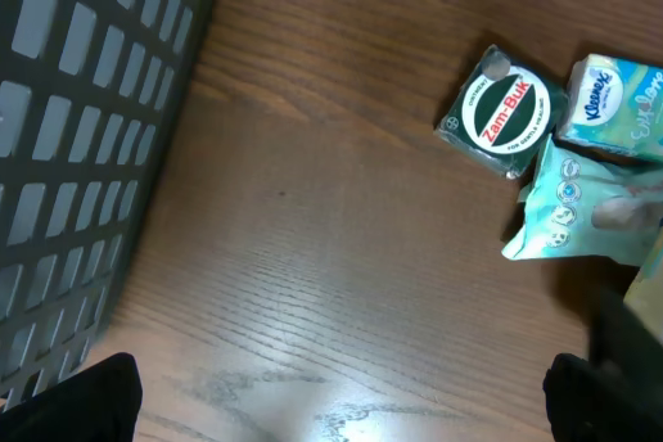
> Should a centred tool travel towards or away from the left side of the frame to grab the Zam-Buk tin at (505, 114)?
Away from
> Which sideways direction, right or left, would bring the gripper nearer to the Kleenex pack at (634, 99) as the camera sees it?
Right
